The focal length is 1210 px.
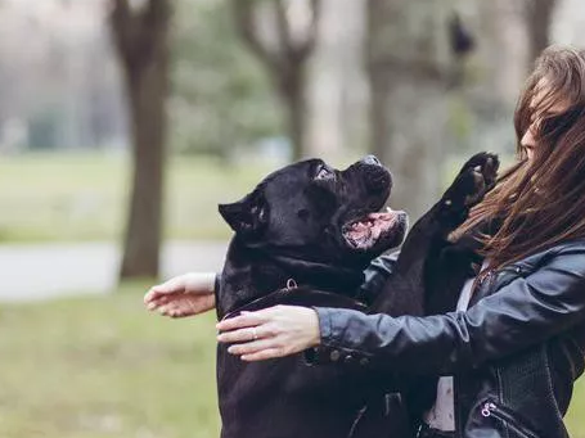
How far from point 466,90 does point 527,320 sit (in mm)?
32272

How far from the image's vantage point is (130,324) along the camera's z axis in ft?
46.3

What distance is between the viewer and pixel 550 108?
2863mm

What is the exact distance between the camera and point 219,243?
26.7 m

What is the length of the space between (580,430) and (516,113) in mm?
6365

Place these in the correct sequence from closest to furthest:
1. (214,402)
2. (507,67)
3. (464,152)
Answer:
(214,402), (464,152), (507,67)

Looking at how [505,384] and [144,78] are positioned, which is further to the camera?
[144,78]

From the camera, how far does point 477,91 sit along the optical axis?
43.0 meters

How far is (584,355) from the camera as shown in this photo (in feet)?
9.66

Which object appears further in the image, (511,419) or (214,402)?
(214,402)

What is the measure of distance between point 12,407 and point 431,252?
7.47m

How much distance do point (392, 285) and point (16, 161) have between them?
165 feet

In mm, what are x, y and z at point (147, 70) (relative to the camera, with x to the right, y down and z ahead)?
(-2089, -2141, 17520)

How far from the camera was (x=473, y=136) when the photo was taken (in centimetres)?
4036

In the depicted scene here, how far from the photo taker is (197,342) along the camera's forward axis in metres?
13.0

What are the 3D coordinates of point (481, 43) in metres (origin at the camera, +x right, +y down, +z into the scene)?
(5.83, -5.43, 37.47)

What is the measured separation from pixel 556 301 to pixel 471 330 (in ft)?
0.70

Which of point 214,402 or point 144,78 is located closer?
point 214,402

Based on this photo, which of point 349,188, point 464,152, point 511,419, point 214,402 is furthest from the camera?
point 464,152

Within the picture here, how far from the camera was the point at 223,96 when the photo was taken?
135 ft

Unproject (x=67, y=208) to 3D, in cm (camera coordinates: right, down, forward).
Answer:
(-668, -30, 3597)

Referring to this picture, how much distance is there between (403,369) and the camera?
105 inches

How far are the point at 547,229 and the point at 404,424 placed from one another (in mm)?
626
